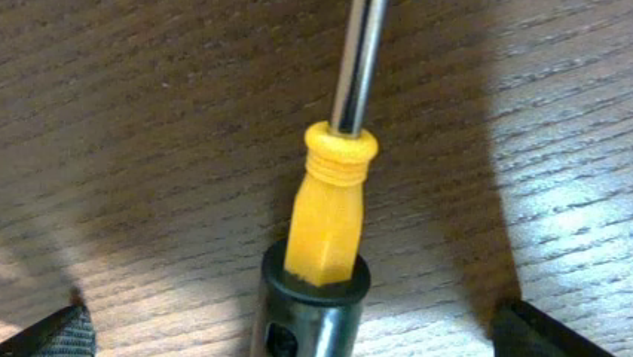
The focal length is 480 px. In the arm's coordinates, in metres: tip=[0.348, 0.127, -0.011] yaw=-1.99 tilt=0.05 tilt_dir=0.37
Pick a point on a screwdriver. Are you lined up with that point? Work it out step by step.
Screwdriver: pixel (315, 271)
Spot straight below the gripper: (296, 323)
Gap right in the image ~ 0.004 m
Gap up in the image ~ 0.021 m
Image right, in the arm's axes = (cos(yaw), sin(yaw)) = (cos(-1.99), sin(-1.99)) = (-0.407, -0.913)
Image up, in the arm's axes = (-sin(yaw), cos(yaw)) = (0.913, -0.407)
Move = gap right * image right + gap up * image up = 0.004 * (-0.407, -0.913) + 0.021 * (0.913, -0.407) = (0.018, -0.012) m
Target = tip + move = (0.348, 0.127) + (0.018, -0.012) = (0.366, 0.115) m
Length of the move = sqrt(0.018**2 + (-0.012)**2) = 0.022 m
Lined up (within 0.02 m)? 0.022 >= 0.02, so no
